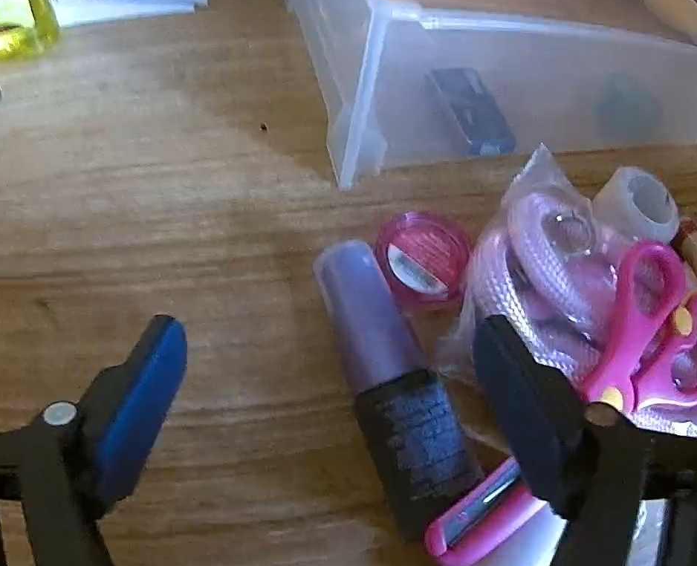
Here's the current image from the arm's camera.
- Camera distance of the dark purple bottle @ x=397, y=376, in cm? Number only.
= 11.6
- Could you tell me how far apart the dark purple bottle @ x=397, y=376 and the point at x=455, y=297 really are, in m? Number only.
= 0.042
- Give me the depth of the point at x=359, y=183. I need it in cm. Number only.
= 17.4
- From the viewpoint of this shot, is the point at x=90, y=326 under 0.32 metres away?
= yep
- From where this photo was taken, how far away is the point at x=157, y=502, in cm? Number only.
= 11.3
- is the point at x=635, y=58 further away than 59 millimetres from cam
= yep
